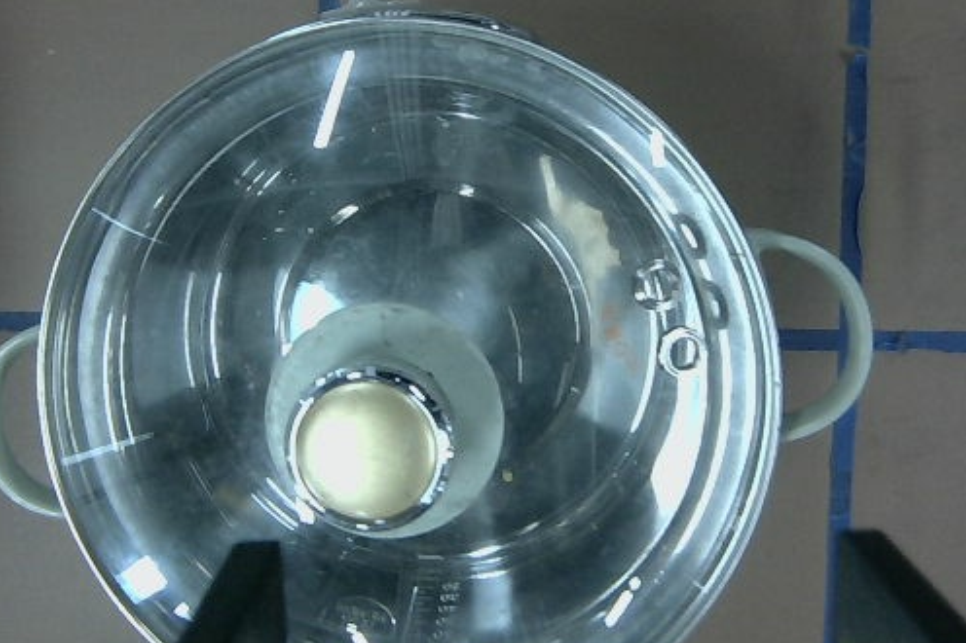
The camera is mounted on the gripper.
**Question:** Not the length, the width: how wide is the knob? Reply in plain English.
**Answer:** roughly 0.069 m

